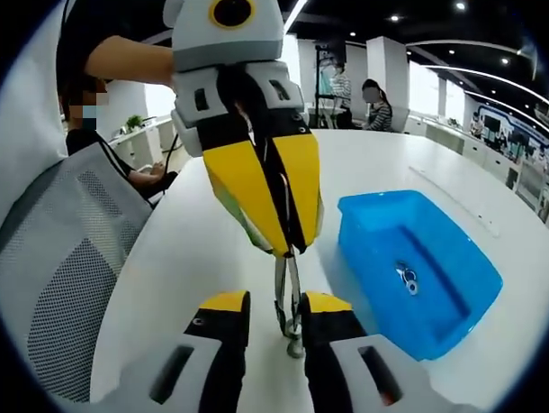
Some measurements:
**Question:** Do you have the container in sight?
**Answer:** yes

